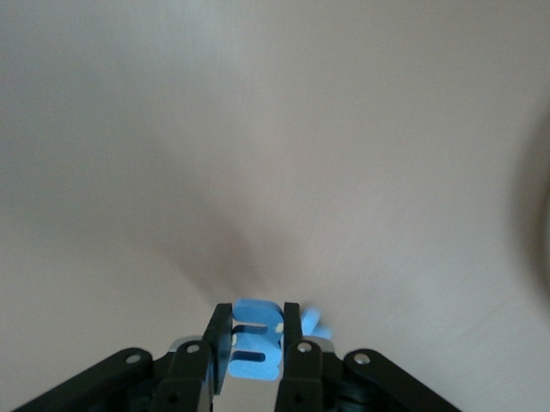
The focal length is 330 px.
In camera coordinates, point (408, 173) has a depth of 0.198 meters.
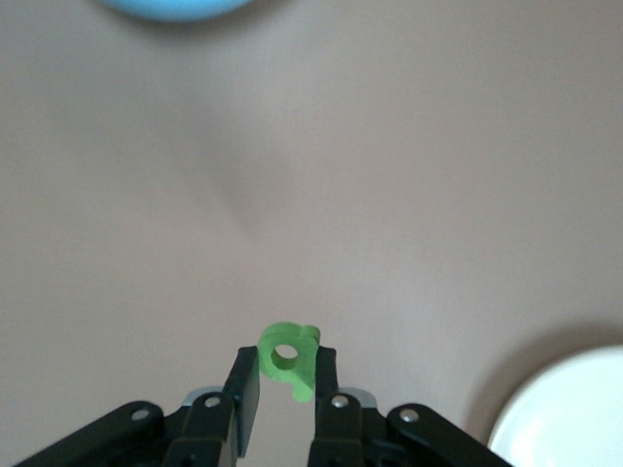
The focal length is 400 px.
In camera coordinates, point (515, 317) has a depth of 0.316 meters.
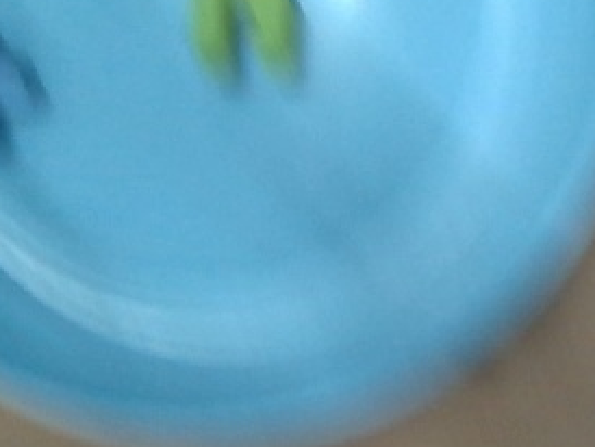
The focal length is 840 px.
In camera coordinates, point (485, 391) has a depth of 0.207 meters.
